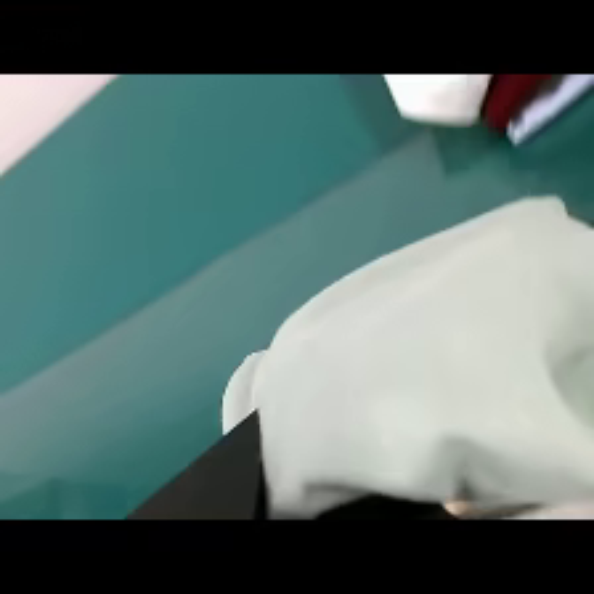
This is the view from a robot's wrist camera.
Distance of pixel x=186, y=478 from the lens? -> Its depth is about 11.7 centimeters.
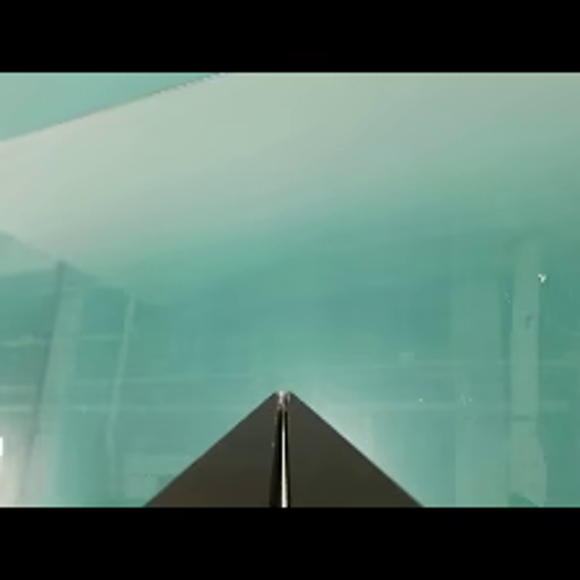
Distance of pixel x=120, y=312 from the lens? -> Its depth is about 56.2 centimeters.
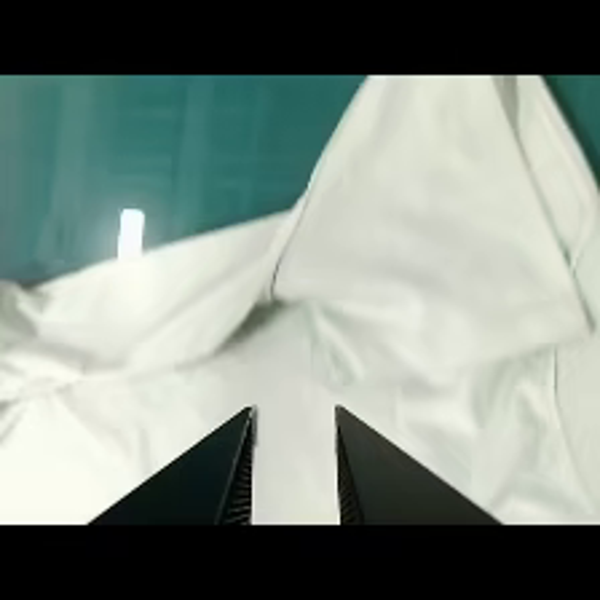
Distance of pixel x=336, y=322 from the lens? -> Its depth is about 39.8 centimeters.
